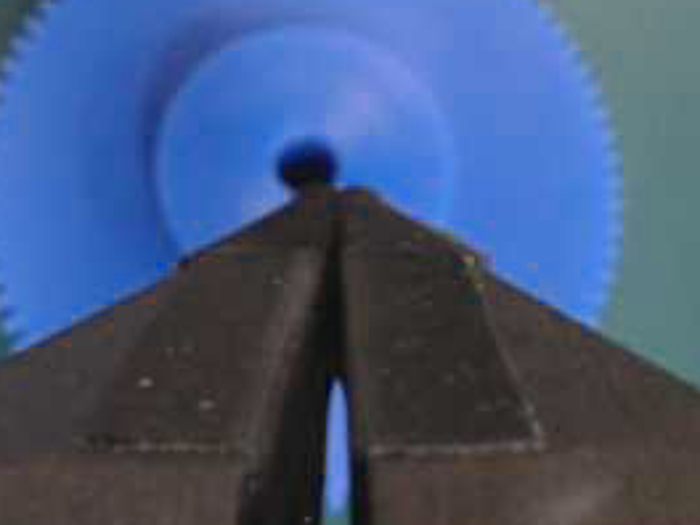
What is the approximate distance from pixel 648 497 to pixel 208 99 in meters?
0.210

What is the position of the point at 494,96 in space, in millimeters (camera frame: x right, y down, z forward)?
(26, -30, 305)

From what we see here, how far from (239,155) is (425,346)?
7.04 inches

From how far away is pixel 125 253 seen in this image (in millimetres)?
290

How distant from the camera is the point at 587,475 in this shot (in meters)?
0.093

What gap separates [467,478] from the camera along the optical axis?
0.306 ft

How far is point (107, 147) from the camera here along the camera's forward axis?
0.294m

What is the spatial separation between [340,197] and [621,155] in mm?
196

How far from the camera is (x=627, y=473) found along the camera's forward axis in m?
0.093

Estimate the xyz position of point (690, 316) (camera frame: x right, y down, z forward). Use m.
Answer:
(0.068, 0.011, 0.338)

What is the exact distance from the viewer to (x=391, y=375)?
0.110 m

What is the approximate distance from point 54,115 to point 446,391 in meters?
0.201

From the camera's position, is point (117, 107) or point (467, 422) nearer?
point (467, 422)

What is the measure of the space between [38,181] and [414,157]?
0.215 feet

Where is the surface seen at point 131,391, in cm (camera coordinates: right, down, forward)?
(-1.4, 0.8, 10.7)

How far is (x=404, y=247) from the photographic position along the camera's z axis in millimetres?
140

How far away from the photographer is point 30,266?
0.289 metres

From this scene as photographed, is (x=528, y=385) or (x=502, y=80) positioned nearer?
(x=528, y=385)

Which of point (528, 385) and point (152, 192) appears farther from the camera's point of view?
point (152, 192)

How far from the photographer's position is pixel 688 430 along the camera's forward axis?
97 millimetres

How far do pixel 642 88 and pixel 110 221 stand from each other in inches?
4.81
